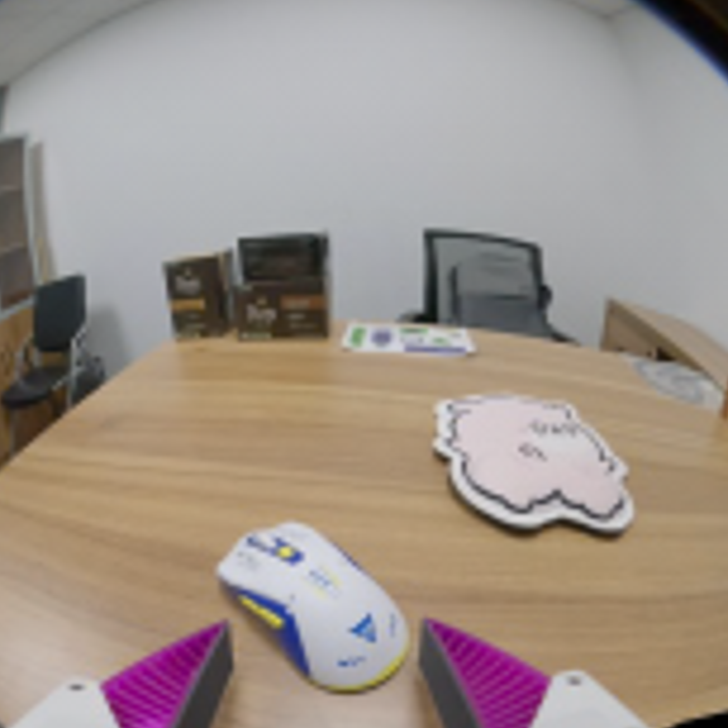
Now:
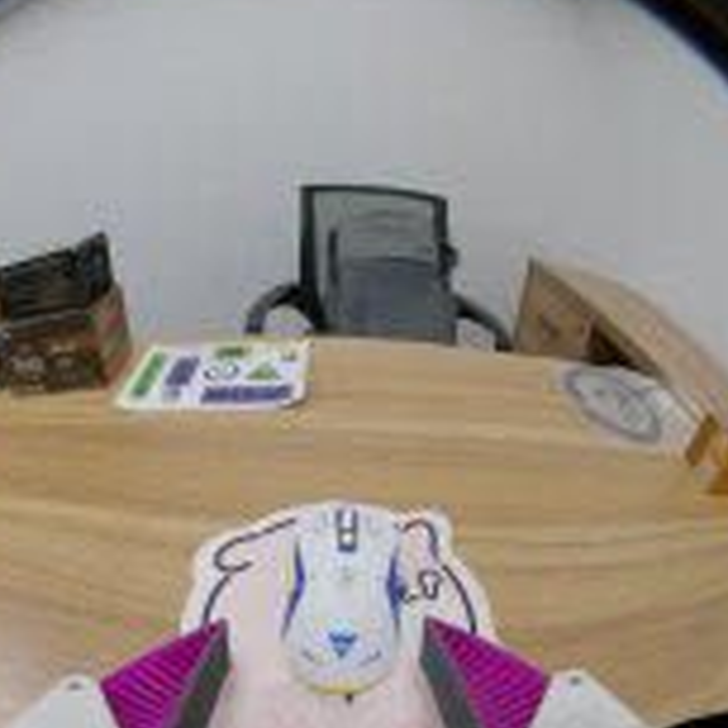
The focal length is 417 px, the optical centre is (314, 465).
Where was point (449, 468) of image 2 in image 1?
[569, 391]
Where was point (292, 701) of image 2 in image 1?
[516, 457]
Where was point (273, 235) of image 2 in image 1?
[393, 274]
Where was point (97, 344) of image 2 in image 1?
[325, 306]
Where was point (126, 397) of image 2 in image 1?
[345, 344]
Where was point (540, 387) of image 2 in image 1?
[618, 367]
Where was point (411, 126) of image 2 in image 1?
[507, 181]
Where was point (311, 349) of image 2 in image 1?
[466, 334]
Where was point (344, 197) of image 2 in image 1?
[460, 242]
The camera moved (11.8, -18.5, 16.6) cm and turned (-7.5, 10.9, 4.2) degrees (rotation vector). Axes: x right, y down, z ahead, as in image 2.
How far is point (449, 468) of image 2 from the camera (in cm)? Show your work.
Match in image 1: (569, 391)
Lens distortion: too large to triangulate
Depth by eye ≈ 34.0 cm
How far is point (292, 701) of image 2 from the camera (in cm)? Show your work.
Match in image 1: (516, 457)
Lens distortion: too large to triangulate
Depth by eye ≈ 19.1 cm
